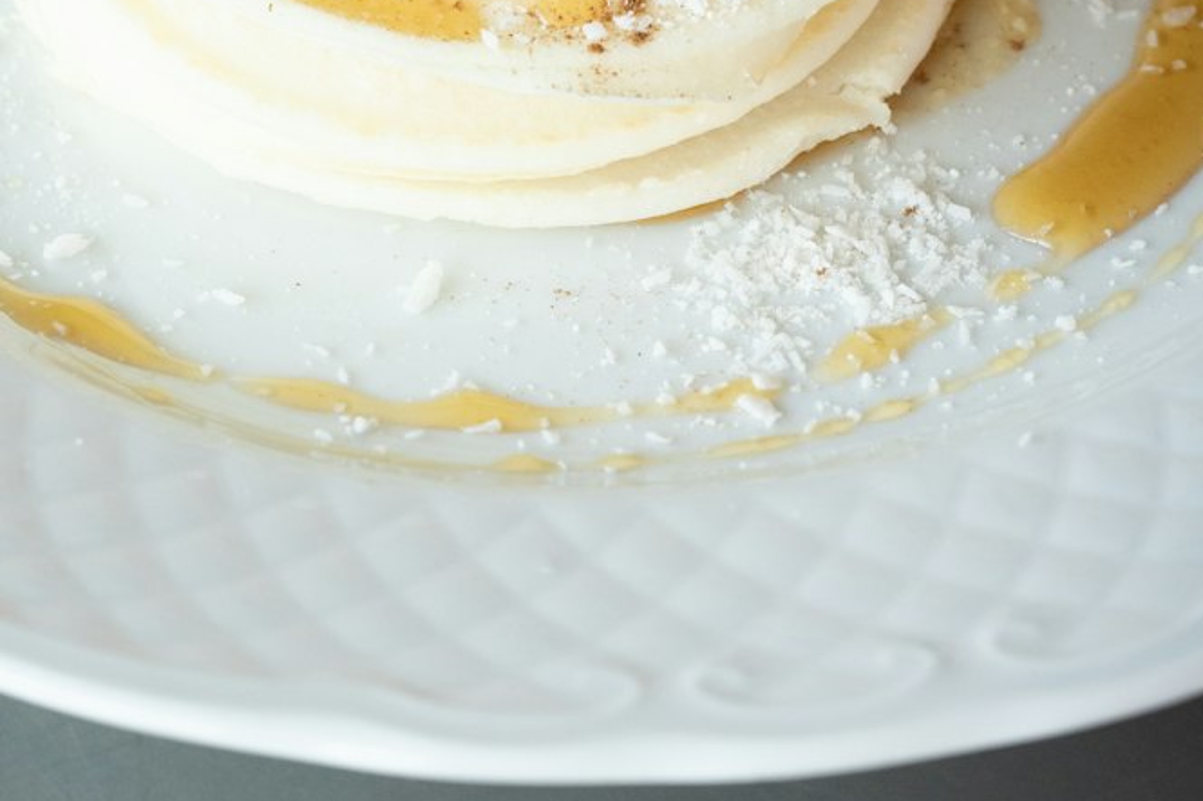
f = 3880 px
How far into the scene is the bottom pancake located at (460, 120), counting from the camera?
456 mm
